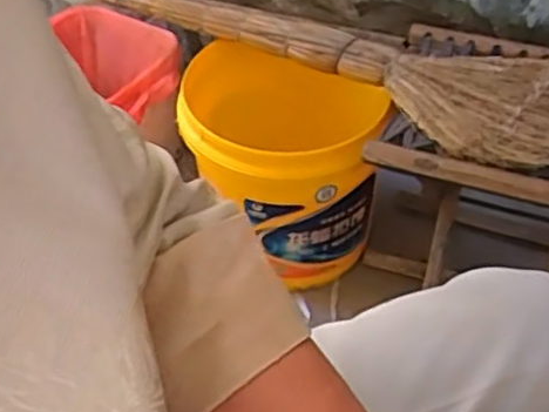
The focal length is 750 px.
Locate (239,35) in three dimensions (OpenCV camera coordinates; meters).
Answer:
(-0.043, -0.214, 0.945)

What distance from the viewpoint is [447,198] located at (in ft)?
3.029

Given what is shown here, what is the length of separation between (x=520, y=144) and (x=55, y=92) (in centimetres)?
63.8

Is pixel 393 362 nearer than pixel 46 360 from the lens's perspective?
No

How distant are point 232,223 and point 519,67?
622 millimetres

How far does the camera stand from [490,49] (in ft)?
2.870

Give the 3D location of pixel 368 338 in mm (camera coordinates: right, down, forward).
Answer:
(59, 83, 468)

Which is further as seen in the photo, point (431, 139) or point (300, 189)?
point (300, 189)

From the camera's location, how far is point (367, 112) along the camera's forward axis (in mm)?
1030

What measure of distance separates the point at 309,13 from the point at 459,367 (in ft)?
2.520

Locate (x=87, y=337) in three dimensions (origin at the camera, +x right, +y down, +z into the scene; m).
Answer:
(-0.038, 0.027, 0.156)

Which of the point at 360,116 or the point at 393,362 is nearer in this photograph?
the point at 393,362

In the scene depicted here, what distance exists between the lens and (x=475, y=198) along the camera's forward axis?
90.0cm

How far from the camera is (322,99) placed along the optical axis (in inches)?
41.52

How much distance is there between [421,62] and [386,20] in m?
0.233

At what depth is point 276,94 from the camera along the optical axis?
3.569 ft

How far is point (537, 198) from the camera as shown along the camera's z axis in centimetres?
71.1

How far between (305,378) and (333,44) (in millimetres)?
653

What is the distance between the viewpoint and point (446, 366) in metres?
0.436

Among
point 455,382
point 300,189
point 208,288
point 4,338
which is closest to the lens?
point 4,338

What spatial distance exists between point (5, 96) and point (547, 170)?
0.641m

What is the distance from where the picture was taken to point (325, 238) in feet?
3.104

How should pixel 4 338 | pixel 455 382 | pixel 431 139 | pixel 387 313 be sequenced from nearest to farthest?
pixel 4 338
pixel 455 382
pixel 387 313
pixel 431 139
